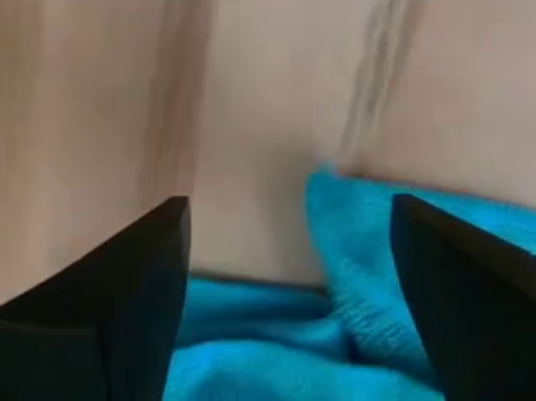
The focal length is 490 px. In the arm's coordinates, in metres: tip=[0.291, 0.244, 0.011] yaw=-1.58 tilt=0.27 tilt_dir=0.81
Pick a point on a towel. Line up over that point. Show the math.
Towel: pixel (278, 344)
Where the gripper would land: (302, 195)
Gap right in the picture ≈ -0.006 m
Gap up in the picture ≈ -0.043 m
Picture right, in the arm's axes = (cos(yaw), sin(yaw)) = (cos(-1.58), sin(-1.58)) = (-0.009, -1.000)
Picture up, in the arm's axes = (-sin(yaw), cos(yaw)) = (1.000, -0.009)
Move = gap right × picture right + gap up × picture up = -0.006 × (-0.009, -1.000) + (-0.043) × (1.000, -0.009) = (-0.043, 0.006) m
Target = tip + move = (0.291, 0.244) + (-0.043, 0.006) = (0.248, 0.250) m
Distance to move = √((-0.043)² + 0.006²) = 0.043 m
Lined up already (within 0.02 m)? 0.043 ≥ 0.02, so no
